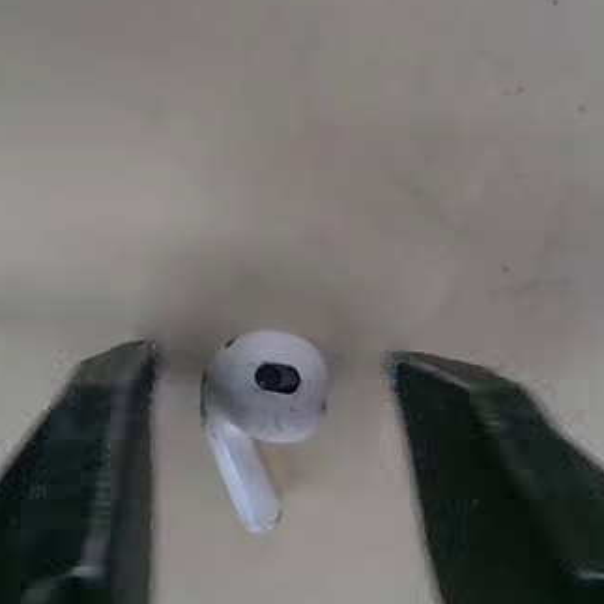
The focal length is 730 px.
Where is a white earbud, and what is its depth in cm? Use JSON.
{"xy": [264, 382], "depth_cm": 9.7}
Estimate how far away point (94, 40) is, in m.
0.087
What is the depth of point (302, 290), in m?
0.095
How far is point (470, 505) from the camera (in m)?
0.077
